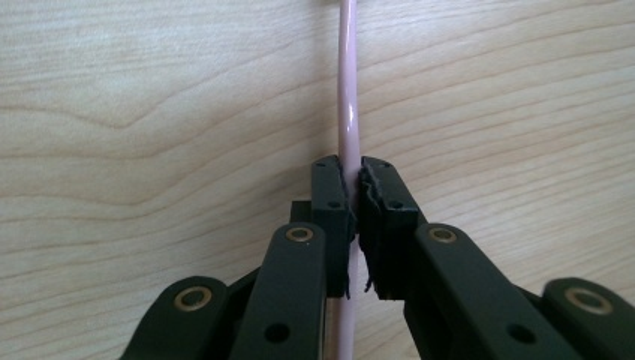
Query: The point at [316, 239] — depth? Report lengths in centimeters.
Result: Depth: 7.1 cm.
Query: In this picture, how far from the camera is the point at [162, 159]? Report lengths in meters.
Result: Somewhere near 0.106 m.
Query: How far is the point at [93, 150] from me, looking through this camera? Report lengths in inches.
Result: I'd estimate 4.0 in.
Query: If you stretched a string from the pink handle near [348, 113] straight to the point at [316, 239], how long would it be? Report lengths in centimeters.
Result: Estimated: 4.3 cm.
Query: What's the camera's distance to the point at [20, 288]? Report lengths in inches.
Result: The camera is 4.1 in from the point at [20, 288].
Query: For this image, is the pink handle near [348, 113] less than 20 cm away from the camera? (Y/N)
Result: Y
